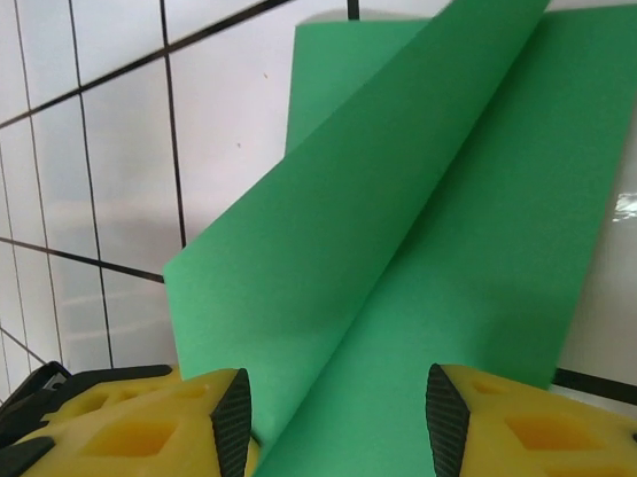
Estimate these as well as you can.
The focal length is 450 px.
distance, fingertips to the green paper at 479,290: 40 millimeters
